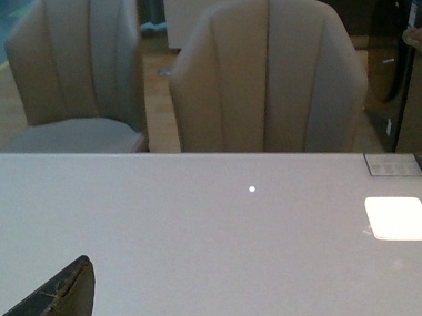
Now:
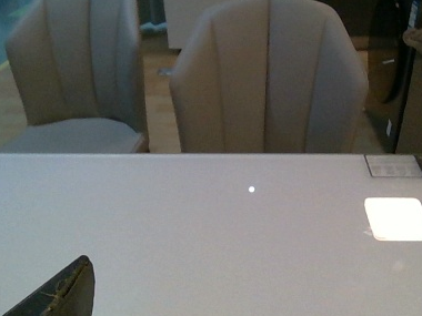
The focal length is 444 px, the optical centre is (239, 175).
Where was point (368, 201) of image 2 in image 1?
[368, 200]
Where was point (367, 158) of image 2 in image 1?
[366, 157]
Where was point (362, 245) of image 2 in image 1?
[362, 244]
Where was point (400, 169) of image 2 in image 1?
[399, 168]
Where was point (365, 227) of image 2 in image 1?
[365, 227]
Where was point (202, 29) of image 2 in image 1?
[202, 29]
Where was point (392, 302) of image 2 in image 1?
[392, 301]
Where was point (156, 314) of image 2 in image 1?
[155, 314]
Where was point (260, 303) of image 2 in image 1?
[259, 302]
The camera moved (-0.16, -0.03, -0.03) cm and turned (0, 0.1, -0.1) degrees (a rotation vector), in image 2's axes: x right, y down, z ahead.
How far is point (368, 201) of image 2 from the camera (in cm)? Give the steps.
Match in image 1: (368, 200)
Lens distortion: small
With the camera's turn undone = (368, 200) rotated by (0, -0.1, 0.1) degrees = (367, 200)
Disparity in x = 367 - 368 = -1 px, too small to triangulate
Estimated depth ≈ 71.4 cm
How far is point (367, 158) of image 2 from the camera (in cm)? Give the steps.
Match in image 1: (366, 157)
Lens distortion: small
With the camera's turn undone = (366, 157) rotated by (0, -0.1, 0.1) degrees = (365, 157)
Disparity in x = 365 - 367 = -2 px, too small to triangulate
Estimated depth ≈ 83.8 cm
